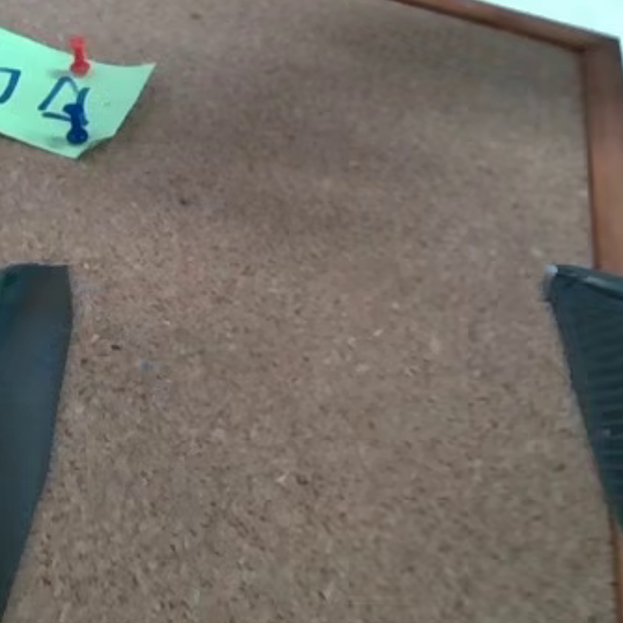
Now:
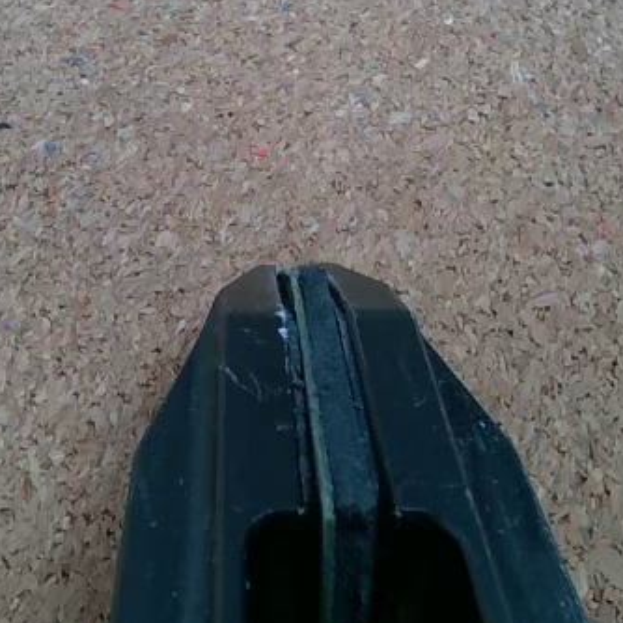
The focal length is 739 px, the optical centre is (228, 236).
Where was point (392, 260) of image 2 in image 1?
[355, 460]
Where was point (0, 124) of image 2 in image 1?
[113, 345]
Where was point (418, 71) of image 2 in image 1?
[375, 338]
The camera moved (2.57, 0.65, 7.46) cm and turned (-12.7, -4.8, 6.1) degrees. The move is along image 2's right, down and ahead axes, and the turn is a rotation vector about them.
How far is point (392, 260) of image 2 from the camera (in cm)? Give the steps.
Same point in image 1: (355, 460)
Lens distortion: small
Without the rotation = (355, 460) rotated by (12.7, 4.8, -6.1) degrees = (428, 275)
Disparity in x = 428 − 392 = 36 px
Pixels from centre = 428 − 228 = 200 px
Depth = (focal length × move right − pixels from centre × move ahead) / disparity = (739 × 2.57 − 200 × 7.46) / 36 = (1899.23 − 1492) / 36 = 407.23 / 36 = 11.3 cm
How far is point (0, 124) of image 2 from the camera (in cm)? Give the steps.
Same point in image 1: (113, 345)
Lens distortion: small
Without the rotation = (113, 345) rotated by (12.7, 4.8, -6.1) degrees = (180, 188)
Disparity in x = 180 − 0 = 180 px
Pixels from centre = 180 − 228 = -48 px
Depth = (focal length × move right − pixels from centre × move ahead) / disparity = (739 × 2.57 − (-48) × 7.46) / 180 = (1899.23 − (-358.08)) / 180 = 2257.31 / 180 = 12.5 cm
